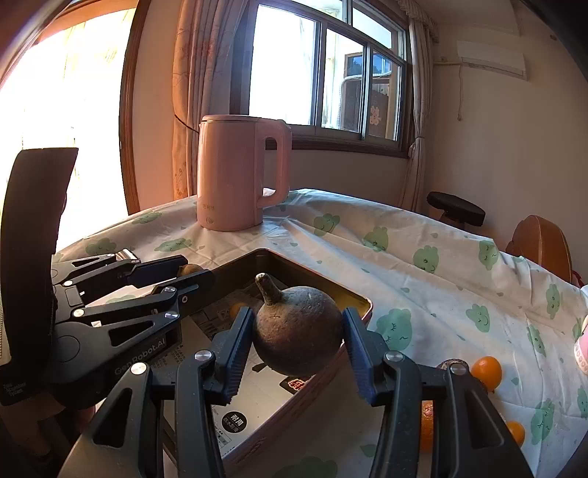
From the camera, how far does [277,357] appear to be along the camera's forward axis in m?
0.093

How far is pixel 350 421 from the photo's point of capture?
0.133 metres

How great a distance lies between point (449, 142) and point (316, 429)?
2.618m

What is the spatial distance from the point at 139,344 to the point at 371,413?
0.166 metres

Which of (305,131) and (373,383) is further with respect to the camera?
(305,131)

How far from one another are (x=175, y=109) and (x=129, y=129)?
0.757 ft

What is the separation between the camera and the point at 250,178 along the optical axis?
383mm

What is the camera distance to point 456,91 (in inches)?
56.28

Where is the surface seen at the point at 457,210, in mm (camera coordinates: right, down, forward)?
(1354, -356, 1518)

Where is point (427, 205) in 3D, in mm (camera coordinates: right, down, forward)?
(1357, -494, 2025)

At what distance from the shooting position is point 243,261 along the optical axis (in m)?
0.250

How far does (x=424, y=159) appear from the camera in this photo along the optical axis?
1876 millimetres

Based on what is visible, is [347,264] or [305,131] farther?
[305,131]

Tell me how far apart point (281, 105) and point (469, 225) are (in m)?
2.068

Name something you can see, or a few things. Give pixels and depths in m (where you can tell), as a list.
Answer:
- stem (269,290): 0.101 m
- yellow fruit (235,309)

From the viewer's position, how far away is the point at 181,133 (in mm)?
774

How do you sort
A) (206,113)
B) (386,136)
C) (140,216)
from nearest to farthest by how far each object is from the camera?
(140,216), (206,113), (386,136)

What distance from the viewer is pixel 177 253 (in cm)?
32.7
